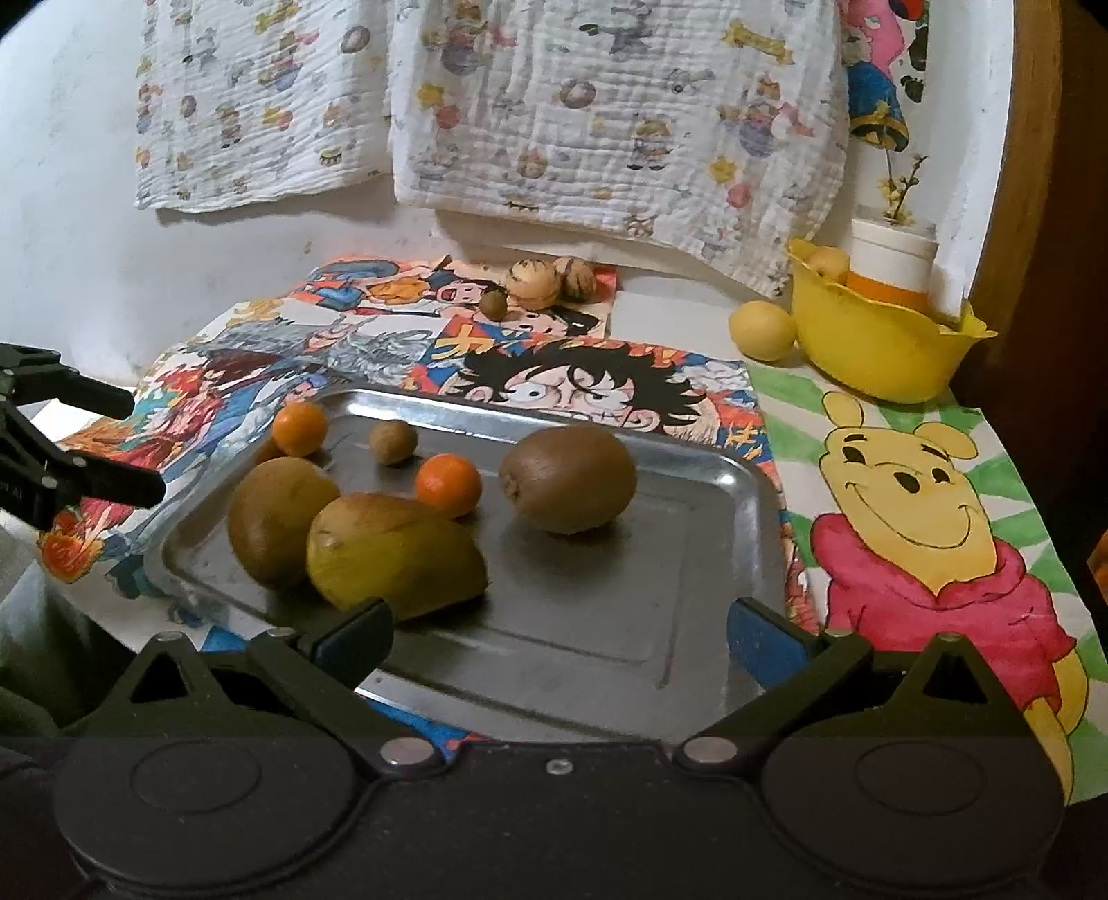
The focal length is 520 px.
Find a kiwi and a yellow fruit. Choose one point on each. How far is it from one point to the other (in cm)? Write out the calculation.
Kiwi: at (567, 479), depth ≈ 22.7 cm
Yellow fruit: at (763, 329), depth ≈ 42.1 cm
Difference in the image plane ≈ 22.0 cm
Depth difference = 42.1 - 22.7 = 19.4 cm
Straight-line distance = √(difference in the image plane² + depth difference²) = √(22.0² + 19.4²) = 29.3 cm
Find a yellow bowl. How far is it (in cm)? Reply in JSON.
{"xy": [886, 351], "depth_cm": 35.0}
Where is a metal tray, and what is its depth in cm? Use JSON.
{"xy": [597, 635], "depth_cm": 20.9}
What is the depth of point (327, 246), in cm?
58.3
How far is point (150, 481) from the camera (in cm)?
17.8
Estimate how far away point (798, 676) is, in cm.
7.2
